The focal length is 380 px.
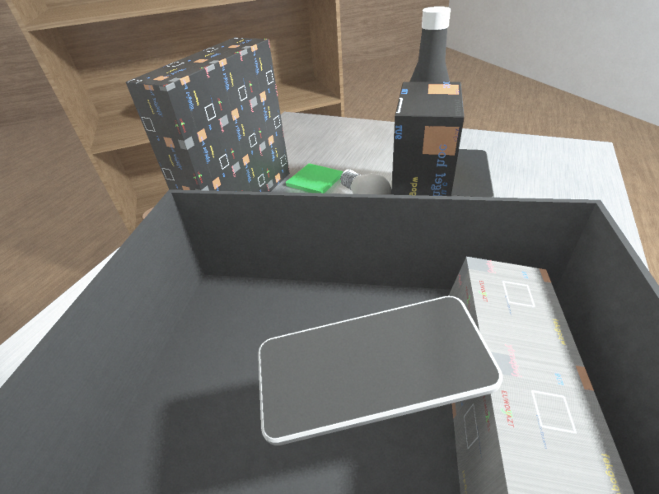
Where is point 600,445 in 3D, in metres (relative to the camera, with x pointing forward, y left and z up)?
(0.219, -0.157, -0.115)

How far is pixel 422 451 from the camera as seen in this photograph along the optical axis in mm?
291

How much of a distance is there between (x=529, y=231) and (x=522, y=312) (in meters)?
0.09

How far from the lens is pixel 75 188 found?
210.0 cm

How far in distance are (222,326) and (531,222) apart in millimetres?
318

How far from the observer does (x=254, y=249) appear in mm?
417

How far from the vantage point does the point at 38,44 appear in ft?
2.85

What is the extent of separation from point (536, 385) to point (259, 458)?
0.21 m

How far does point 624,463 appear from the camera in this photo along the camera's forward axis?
10.50 inches

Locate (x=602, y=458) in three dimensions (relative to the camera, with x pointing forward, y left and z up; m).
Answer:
(0.214, -0.155, -0.120)

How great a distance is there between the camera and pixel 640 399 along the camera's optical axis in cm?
25.4

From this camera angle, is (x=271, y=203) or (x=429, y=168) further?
(x=429, y=168)

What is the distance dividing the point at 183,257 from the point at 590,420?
0.38 metres

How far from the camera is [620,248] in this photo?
0.28m

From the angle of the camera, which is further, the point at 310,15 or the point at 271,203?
the point at 310,15

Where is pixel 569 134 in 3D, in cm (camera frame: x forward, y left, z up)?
(216.9, -137.6, 64.4)

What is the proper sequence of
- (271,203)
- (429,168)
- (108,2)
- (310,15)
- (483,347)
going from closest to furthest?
(483,347), (271,203), (429,168), (108,2), (310,15)

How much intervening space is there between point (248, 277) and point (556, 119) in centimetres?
253.3

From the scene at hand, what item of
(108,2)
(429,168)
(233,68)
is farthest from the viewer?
(108,2)

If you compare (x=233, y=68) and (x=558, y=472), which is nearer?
(x=558, y=472)

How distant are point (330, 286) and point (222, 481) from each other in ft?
0.69

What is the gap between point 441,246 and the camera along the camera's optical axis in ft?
1.23

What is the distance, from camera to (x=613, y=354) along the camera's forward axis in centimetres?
28.6
